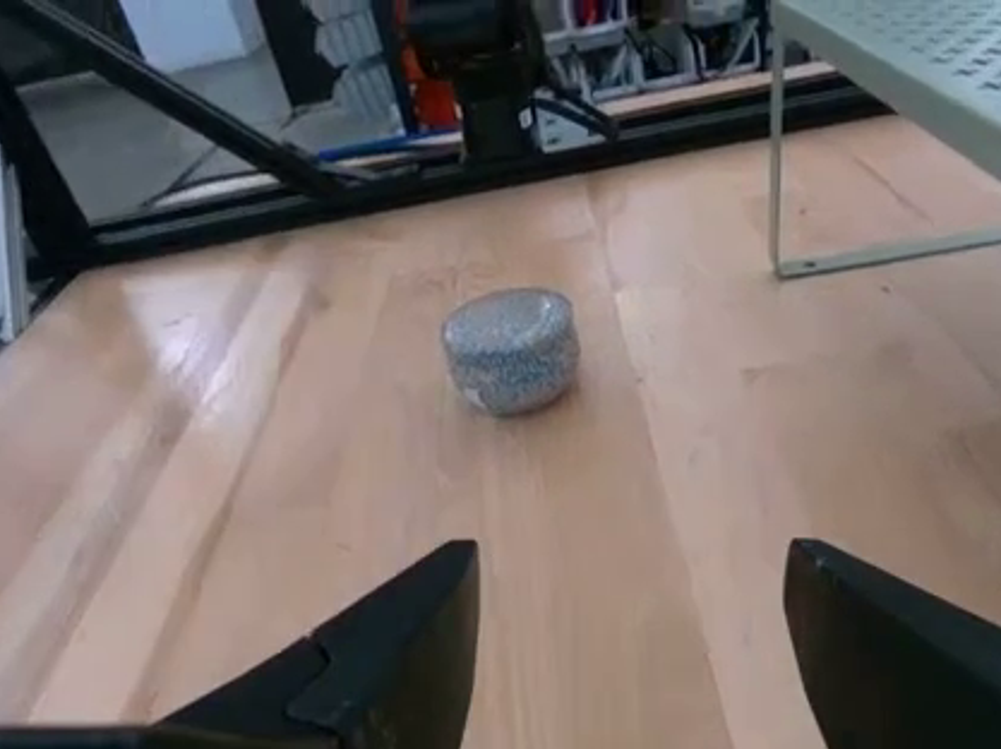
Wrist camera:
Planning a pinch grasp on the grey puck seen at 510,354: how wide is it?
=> Roughly 2.2 inches.
